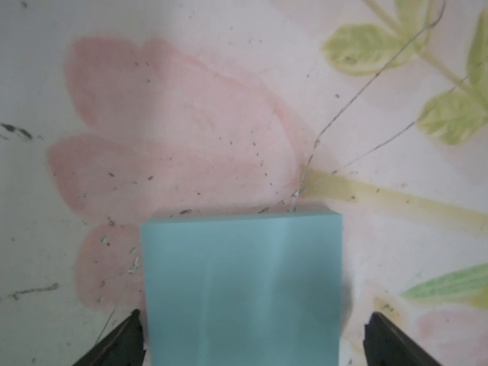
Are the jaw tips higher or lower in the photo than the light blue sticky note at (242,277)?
The jaw tips are lower in the photo.
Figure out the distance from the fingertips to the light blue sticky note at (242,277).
2.3 centimetres away.
